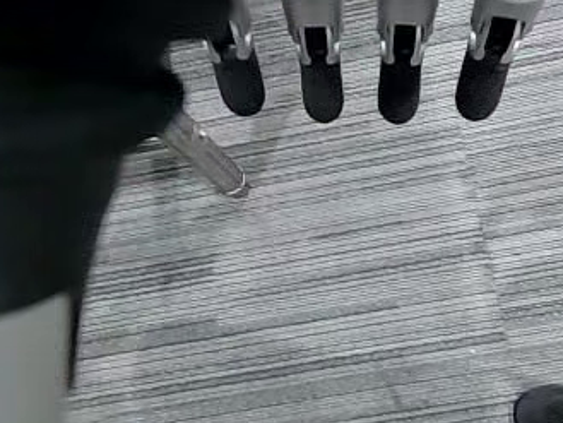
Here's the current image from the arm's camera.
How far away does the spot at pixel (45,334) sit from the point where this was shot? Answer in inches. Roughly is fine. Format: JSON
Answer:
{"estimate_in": 3}
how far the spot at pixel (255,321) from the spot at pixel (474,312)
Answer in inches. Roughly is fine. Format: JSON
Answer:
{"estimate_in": 9}
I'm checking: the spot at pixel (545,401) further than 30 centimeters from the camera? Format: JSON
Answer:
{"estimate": true}
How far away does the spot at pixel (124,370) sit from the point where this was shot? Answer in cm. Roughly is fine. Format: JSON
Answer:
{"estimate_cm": 63}
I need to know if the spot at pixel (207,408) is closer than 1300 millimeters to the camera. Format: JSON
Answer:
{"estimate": true}
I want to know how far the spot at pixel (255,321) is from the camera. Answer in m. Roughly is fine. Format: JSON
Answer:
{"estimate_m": 0.61}
